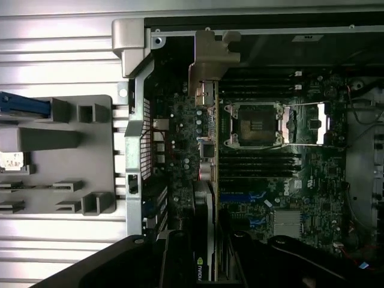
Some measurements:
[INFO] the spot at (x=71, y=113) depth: 414 millimetres
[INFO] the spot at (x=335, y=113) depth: 375 millimetres
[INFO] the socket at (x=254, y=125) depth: 380 millimetres
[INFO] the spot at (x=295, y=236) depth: 383 millimetres
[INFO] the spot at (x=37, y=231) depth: 439 millimetres
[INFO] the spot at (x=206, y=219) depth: 136 millimetres
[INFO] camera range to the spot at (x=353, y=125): 378 millimetres
